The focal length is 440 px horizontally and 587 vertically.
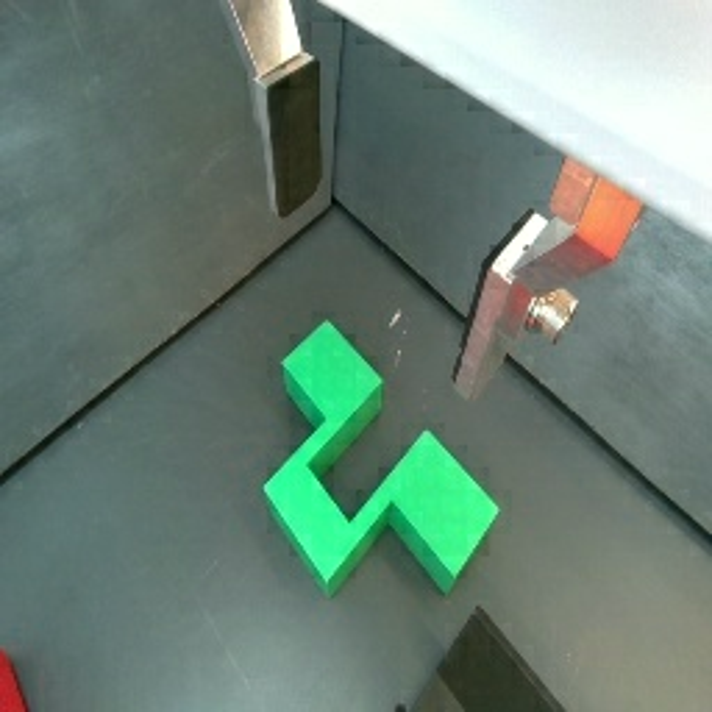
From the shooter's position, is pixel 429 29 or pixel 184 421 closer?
pixel 429 29

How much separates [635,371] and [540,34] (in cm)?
30.1

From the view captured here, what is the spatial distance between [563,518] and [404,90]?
301 millimetres

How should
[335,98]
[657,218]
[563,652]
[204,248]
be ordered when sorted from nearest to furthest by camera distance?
[563,652]
[657,218]
[204,248]
[335,98]

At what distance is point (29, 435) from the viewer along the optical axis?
31.3 centimetres

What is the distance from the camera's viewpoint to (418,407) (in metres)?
0.338

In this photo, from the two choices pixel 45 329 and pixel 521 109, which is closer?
pixel 521 109

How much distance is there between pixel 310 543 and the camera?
0.260 meters

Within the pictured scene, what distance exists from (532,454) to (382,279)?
0.557 ft

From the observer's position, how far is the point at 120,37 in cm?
32.7

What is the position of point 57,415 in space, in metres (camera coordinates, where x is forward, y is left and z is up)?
(0.321, 0.216, -0.032)

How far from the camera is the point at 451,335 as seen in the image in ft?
1.214

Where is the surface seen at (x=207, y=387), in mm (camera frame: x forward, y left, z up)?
(346, 112, -17)

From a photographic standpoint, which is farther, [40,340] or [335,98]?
[335,98]

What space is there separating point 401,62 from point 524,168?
13.9 cm

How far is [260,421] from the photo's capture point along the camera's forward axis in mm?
333

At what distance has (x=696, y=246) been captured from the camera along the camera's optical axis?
28.7 cm

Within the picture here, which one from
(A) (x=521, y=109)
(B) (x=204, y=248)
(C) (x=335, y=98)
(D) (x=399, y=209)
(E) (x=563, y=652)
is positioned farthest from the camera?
(C) (x=335, y=98)

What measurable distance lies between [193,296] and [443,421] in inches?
8.67

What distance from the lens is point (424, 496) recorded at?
0.273m

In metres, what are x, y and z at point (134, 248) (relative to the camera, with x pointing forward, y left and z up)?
(0.342, 0.168, 0.065)

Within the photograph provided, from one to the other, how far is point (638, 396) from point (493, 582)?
5.69 inches

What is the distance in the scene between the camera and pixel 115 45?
0.325 meters
